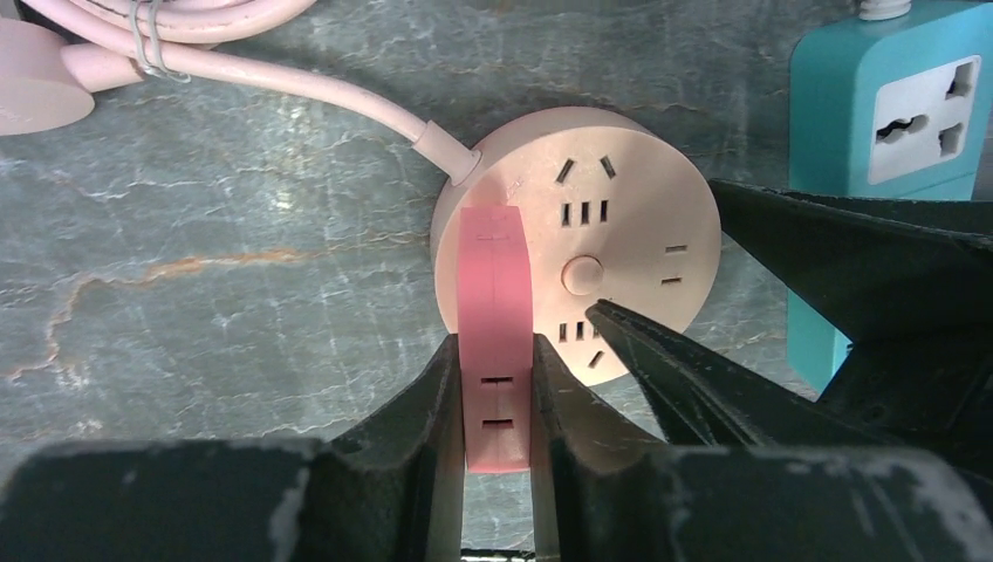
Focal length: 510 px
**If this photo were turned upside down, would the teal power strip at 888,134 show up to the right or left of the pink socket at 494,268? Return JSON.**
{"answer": "left"}

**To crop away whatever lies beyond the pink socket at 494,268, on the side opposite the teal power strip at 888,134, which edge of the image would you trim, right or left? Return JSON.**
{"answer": "left"}

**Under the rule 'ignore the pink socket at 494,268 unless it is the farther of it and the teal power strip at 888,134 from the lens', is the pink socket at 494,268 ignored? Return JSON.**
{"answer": "yes"}

